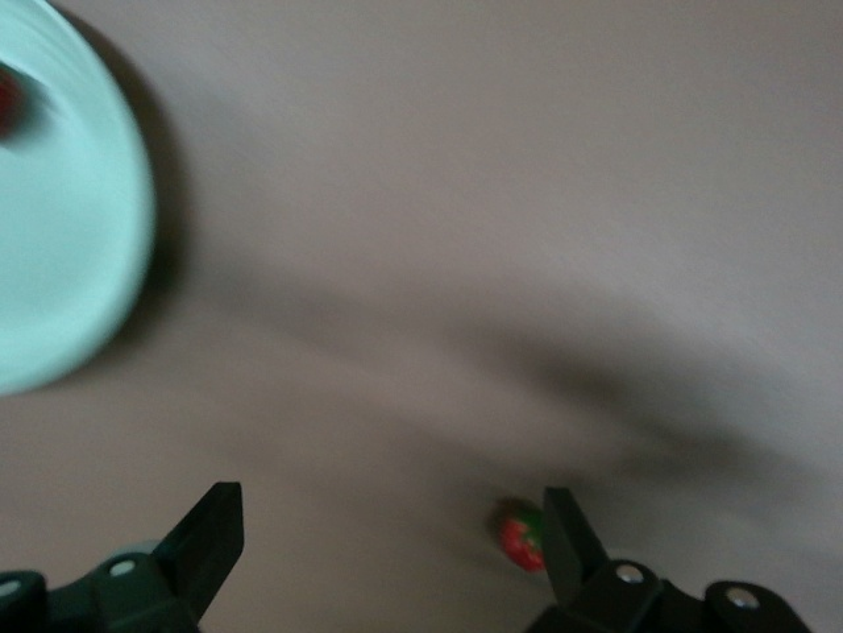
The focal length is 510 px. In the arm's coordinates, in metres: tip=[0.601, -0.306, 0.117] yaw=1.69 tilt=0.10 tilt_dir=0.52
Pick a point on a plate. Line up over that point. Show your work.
Plate: pixel (77, 205)
Going straight down, the gripper lands at: (398, 399)
Error right in the picture ≈ -0.154 m
Error up in the picture ≈ 0.105 m
Picture right, in the arm's axes = (cos(yaw), sin(yaw)) = (cos(1.69), sin(1.69)) = (-0.119, 0.993)
Picture up, in the arm's axes = (-sin(yaw), cos(yaw)) = (-0.993, -0.119)
Move = error right · picture right + error up · picture up = -0.154 · (-0.119, 0.993) + 0.105 · (-0.993, -0.119) = (-0.086, -0.165) m
New position = tip + move = (0.601, -0.306) + (-0.086, -0.165) = (0.515, -0.471) m
Distance to move = √((-0.086)² + (-0.165)²) = 0.186 m
Already lined up (within 0.02 m)? 0.186 ≥ 0.02, so no
